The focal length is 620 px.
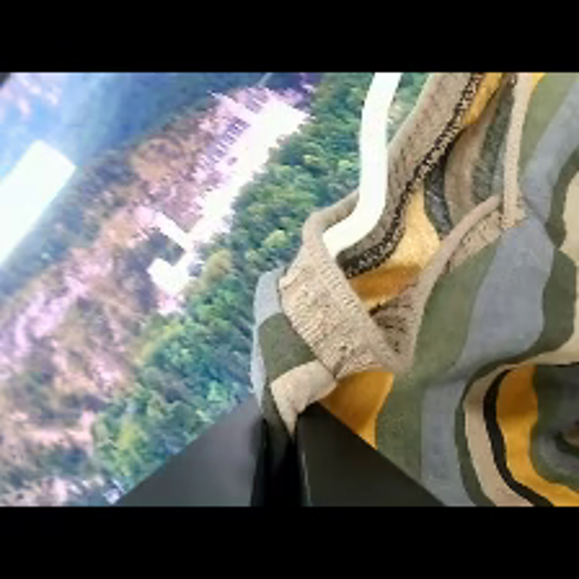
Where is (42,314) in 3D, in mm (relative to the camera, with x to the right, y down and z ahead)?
(-215, 12, 584)

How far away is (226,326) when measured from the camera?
513 mm

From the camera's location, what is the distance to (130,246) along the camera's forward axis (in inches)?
22.47

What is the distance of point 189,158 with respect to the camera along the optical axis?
22.63 inches

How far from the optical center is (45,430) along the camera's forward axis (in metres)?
0.544

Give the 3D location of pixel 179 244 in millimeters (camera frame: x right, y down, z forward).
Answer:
(-81, -50, 552)

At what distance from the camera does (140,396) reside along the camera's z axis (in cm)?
52.1

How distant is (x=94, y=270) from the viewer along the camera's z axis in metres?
0.577

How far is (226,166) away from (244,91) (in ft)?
0.249

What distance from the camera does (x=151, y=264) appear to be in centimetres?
55.6

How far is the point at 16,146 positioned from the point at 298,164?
1.073 feet

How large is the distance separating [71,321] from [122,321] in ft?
0.184

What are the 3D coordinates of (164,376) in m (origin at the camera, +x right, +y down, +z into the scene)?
(-0.089, 0.063, 0.520)

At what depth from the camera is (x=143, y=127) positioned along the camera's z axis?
605 millimetres

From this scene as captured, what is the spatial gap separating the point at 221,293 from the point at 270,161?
0.124m

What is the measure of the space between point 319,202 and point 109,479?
285 millimetres

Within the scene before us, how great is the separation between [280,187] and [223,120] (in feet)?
0.318

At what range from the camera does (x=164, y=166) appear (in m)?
0.584
